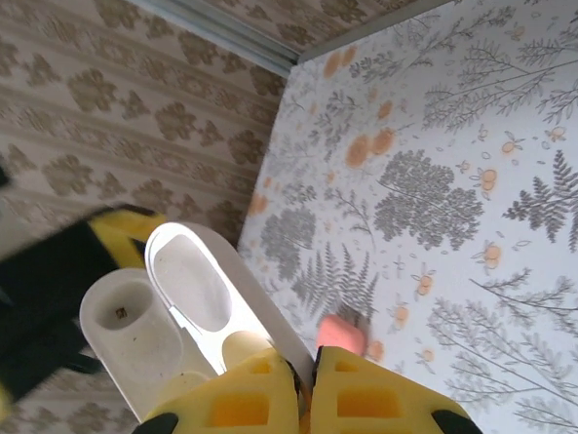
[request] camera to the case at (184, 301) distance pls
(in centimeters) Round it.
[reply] 11 centimeters
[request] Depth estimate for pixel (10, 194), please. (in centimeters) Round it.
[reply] 59 centimeters
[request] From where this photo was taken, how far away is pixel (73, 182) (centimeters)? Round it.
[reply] 63 centimeters
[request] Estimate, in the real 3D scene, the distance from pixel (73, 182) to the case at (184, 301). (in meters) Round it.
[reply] 0.61 meters
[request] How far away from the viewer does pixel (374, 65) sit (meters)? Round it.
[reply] 0.46 meters
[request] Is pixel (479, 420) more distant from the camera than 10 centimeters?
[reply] yes
